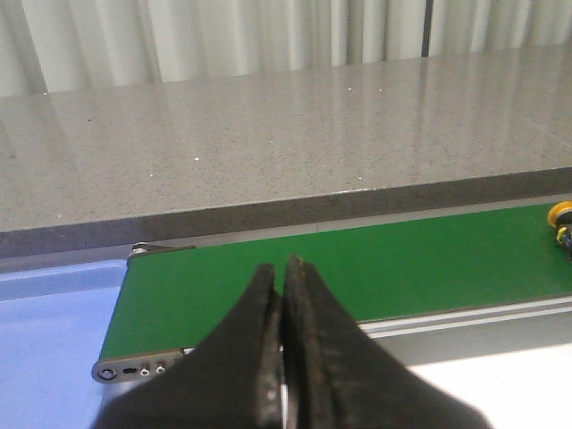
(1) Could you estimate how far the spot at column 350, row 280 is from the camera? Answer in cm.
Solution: 45.5
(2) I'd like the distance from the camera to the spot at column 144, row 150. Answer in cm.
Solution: 73.7
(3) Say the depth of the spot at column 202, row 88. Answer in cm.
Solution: 105.3
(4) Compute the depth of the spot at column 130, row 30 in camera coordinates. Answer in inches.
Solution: 42.7
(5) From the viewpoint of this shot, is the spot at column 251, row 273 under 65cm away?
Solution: Yes.
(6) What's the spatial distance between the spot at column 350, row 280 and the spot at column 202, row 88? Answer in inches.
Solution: 29.2
